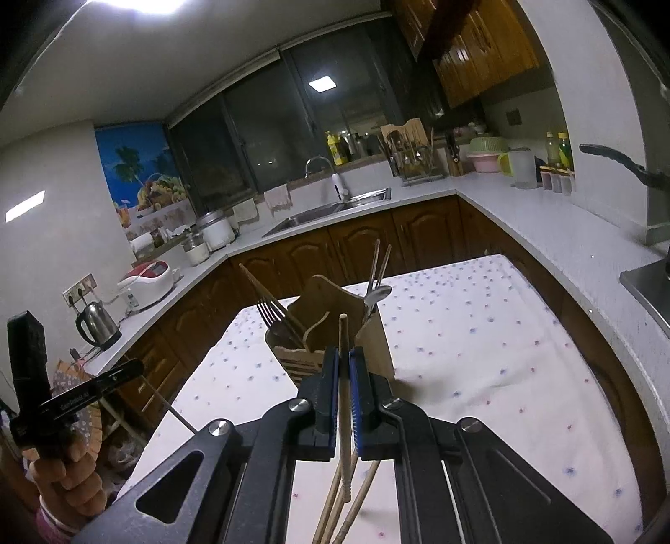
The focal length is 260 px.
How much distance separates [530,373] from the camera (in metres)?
0.27

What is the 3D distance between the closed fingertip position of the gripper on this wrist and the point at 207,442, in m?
0.08

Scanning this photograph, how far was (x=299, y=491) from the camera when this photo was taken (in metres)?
0.24

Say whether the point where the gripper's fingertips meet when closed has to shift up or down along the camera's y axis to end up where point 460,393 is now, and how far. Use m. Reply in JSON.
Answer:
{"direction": "down", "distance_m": 0.107}

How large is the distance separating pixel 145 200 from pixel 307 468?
2.23 m

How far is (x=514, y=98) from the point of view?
912 mm

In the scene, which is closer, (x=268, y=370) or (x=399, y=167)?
(x=268, y=370)

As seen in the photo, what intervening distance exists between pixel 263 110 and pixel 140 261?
1523mm

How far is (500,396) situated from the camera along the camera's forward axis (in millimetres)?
267

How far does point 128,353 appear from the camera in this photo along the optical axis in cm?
79.7

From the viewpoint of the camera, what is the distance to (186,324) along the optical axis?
1.16 m

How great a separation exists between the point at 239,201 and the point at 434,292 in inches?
76.70

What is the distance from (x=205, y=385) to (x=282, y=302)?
0.33 meters

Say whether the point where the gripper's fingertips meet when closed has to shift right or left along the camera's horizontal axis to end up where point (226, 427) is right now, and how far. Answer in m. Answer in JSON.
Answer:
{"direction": "left", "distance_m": 0.036}

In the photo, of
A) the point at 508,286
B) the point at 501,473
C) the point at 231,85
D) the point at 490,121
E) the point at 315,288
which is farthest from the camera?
the point at 231,85

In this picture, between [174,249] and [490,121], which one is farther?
[174,249]

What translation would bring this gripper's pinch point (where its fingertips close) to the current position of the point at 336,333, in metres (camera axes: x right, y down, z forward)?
(-0.008, 0.027, 0.223)

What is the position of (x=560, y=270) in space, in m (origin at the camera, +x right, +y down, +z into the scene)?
(0.404, -0.031, 0.344)

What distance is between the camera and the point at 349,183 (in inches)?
67.57

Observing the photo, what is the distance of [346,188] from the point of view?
1.73 m

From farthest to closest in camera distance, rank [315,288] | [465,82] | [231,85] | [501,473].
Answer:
[231,85], [465,82], [315,288], [501,473]

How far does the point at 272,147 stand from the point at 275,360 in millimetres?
1914

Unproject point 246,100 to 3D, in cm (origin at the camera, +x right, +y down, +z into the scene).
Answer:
(-80.8, -159.2, 166.5)

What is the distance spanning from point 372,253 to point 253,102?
166.5 cm

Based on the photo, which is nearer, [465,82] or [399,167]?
[465,82]

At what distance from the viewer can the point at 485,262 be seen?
1.821 feet

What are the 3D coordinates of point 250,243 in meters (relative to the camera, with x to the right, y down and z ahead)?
(-0.576, -0.279, 1.559)
